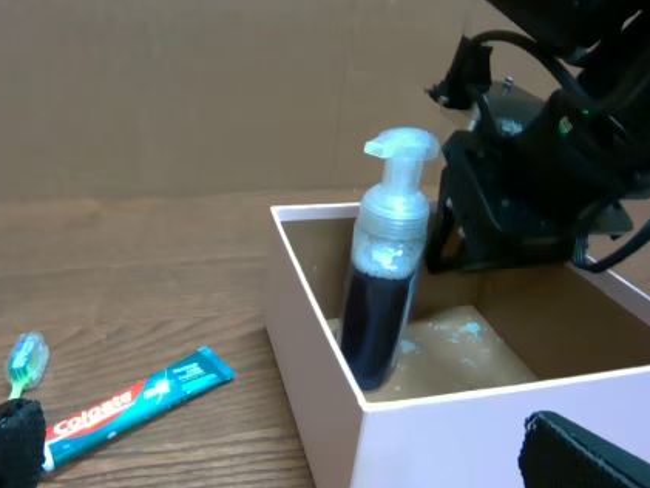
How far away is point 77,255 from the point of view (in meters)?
0.459

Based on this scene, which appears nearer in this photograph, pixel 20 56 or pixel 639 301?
pixel 639 301

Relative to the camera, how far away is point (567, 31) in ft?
0.739

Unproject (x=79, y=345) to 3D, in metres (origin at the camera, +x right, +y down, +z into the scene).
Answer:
(-0.180, 0.074, 0.350)

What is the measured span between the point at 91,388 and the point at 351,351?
173mm

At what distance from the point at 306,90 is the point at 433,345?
0.337m

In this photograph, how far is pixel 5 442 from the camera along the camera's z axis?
78 millimetres

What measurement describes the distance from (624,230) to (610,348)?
66 mm

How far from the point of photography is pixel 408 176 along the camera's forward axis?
0.942 feet

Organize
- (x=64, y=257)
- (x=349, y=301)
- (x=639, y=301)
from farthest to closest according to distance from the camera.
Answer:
1. (x=64, y=257)
2. (x=349, y=301)
3. (x=639, y=301)

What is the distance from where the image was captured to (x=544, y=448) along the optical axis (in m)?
0.091

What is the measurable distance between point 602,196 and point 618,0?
8.6cm

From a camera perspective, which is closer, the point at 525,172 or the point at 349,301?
the point at 525,172

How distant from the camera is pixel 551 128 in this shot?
0.829ft

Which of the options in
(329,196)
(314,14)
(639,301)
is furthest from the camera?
(329,196)

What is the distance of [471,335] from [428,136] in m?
0.187

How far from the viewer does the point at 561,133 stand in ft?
0.811

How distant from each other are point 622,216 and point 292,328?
19.2 cm

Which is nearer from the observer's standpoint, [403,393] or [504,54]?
[403,393]

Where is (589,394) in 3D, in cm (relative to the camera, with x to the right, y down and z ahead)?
(11.3, 6.5, 22.4)

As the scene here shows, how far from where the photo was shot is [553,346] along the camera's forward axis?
33.9 centimetres

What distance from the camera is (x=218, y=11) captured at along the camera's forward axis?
1.688 ft

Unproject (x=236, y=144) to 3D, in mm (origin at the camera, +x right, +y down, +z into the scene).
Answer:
(-106, -118, 592)
